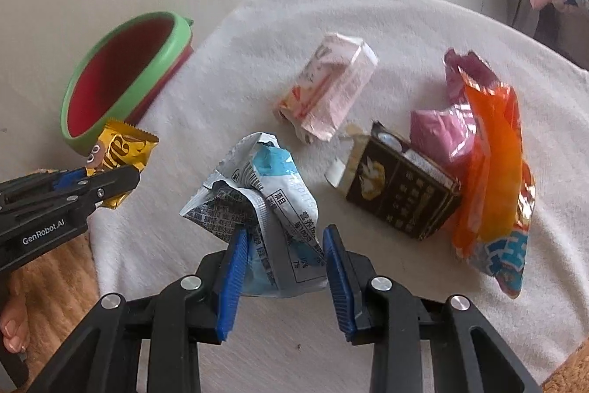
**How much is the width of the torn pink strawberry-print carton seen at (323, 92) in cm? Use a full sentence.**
The span of the torn pink strawberry-print carton seen at (323, 92) from edge to edge is 4.7 cm.

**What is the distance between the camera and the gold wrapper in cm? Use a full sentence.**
The gold wrapper lies at roughly 16.9 cm from the camera.

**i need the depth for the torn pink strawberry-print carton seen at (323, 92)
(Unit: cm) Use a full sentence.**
The torn pink strawberry-print carton seen at (323, 92) appears at a camera distance of 19.2 cm.

